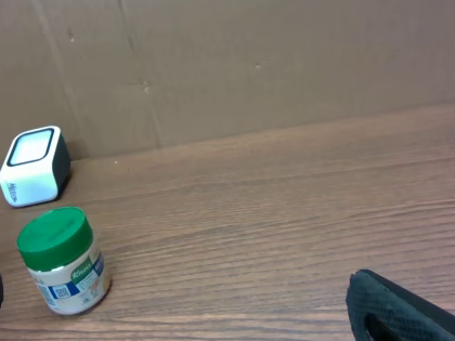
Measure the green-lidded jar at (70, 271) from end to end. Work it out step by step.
Real size ≈ 10.1 cm
Edge pixels: (42, 214), (89, 308)
Size in the image = √((89 - 42)² + (308 - 214)²) = 105 px
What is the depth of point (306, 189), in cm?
43.1
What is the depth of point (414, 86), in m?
0.544
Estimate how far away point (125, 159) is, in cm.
64.1
